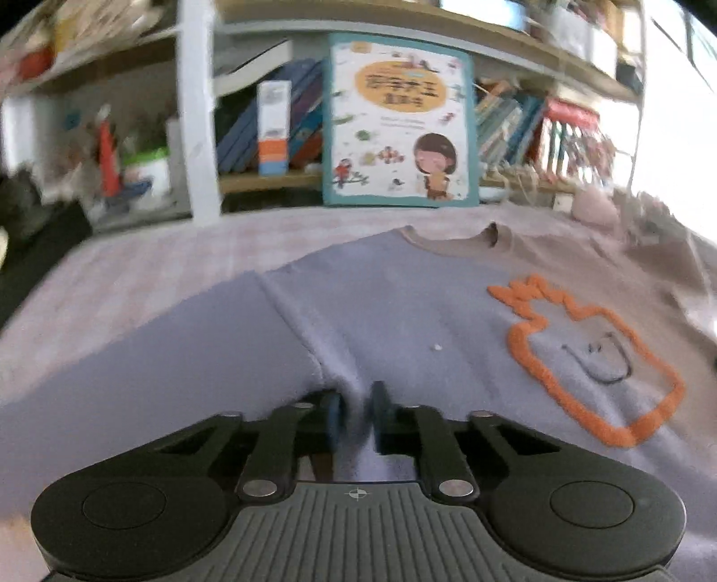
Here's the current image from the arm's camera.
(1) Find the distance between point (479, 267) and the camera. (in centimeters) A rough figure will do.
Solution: 30 centimeters or so.
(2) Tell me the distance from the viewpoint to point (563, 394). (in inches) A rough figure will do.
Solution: Maybe 7 inches.
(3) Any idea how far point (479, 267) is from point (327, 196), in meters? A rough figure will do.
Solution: Just about 0.24 meters.
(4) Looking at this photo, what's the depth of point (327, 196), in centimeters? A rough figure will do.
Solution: About 45 centimeters from the camera.
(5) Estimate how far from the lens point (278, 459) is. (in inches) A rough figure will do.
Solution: Looks like 3 inches.
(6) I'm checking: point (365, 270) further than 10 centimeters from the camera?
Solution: Yes.
